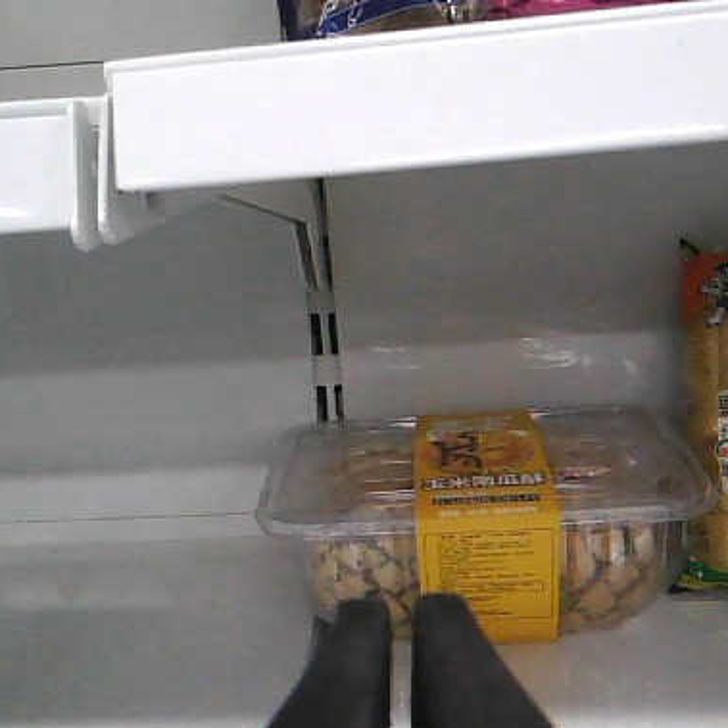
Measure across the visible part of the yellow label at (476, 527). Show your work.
Physical span ≈ 7.1 cm
Edges: (417, 529), (559, 525)
Span in the image = √((559 - 417)² + (529 - 525)²) = 142 px
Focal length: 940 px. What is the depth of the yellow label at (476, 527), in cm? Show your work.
Distance = focal length × physical span / span in the image = 940 × 7.1 / 142 = 47.0 cm
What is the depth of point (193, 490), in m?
0.655
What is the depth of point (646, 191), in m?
0.564
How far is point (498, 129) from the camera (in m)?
0.215
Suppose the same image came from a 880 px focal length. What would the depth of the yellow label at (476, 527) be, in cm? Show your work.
Distance = focal length × physical span / span in the image = 880 × 7.1 / 142 = 44.0 cm
